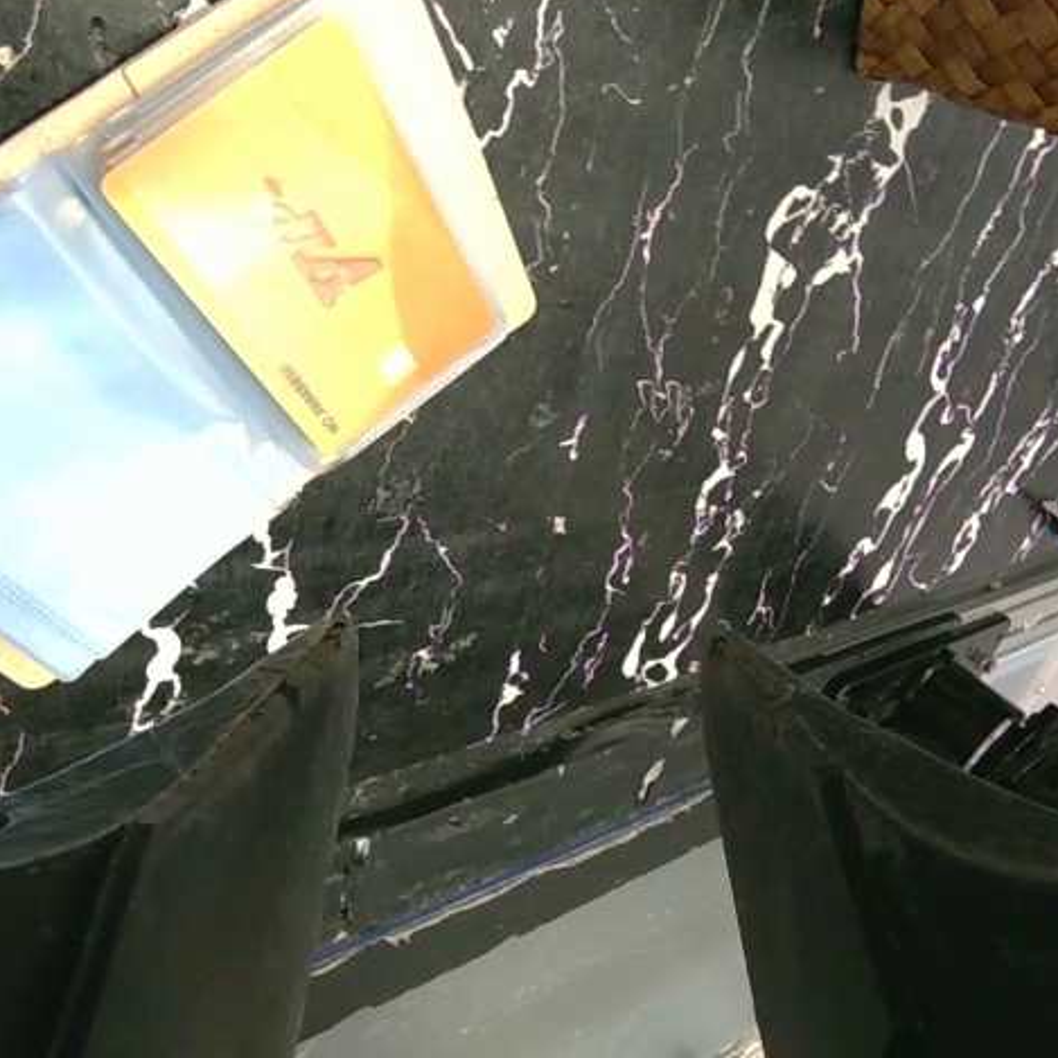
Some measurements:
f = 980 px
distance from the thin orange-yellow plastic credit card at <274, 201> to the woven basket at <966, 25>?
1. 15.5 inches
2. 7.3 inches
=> 2.
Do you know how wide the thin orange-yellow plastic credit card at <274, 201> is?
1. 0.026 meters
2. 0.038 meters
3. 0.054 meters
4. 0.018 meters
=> 3.
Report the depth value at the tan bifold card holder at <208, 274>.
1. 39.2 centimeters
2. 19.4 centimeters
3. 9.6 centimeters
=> 2.
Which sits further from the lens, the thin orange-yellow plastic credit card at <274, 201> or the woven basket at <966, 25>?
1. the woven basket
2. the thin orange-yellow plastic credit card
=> 1.
